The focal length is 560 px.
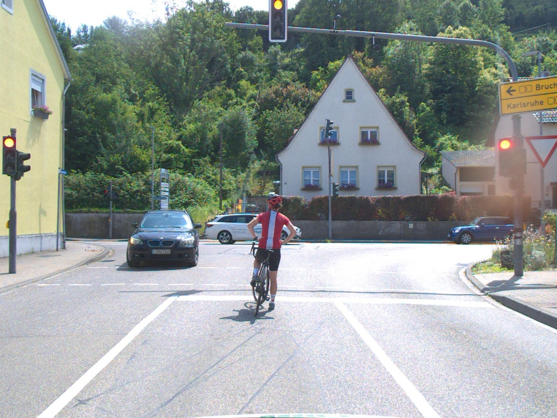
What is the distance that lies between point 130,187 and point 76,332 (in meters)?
30.9

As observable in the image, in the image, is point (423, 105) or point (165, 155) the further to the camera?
point (423, 105)

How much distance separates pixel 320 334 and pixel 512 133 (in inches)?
1629

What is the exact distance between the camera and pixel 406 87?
77.0 meters

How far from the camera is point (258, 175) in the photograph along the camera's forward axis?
56.6m

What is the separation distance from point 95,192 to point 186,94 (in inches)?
1432

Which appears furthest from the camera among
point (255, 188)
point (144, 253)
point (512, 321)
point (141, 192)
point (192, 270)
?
point (255, 188)

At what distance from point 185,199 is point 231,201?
30.2 feet

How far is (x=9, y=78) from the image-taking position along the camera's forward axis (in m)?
17.0

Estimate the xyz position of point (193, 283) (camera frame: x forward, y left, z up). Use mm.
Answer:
(11453, 1741, -1447)

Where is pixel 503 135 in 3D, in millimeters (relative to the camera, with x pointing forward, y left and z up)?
(45831, -18296, 5701)

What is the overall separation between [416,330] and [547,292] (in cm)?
404

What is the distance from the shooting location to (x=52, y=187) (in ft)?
65.3

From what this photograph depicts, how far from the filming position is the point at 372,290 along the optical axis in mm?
10669

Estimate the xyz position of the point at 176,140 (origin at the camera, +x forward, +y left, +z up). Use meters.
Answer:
(56.16, 10.19, 6.53)

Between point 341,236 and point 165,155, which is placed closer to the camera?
point 341,236

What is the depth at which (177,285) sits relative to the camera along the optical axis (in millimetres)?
11244

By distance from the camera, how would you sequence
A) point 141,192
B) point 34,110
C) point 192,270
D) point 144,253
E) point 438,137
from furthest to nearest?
point 438,137 > point 141,192 > point 34,110 > point 144,253 > point 192,270

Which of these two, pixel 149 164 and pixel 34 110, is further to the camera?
pixel 149 164

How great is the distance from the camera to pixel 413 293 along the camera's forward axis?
10439 millimetres

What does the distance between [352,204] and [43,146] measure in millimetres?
19041

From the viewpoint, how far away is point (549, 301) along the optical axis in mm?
8942

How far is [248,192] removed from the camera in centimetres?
5456
